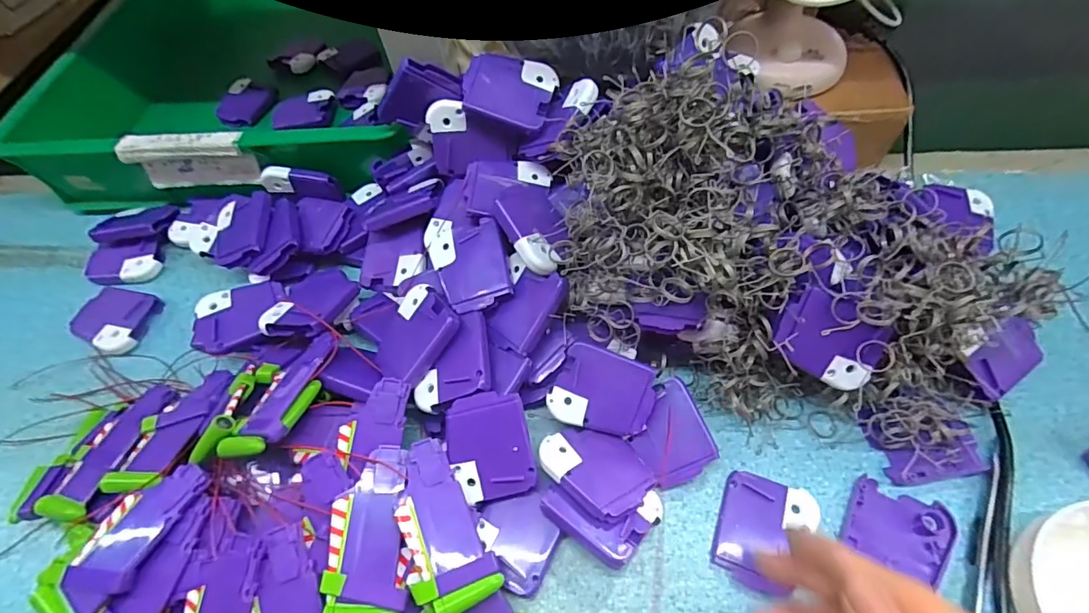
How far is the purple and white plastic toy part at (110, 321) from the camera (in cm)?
39.6
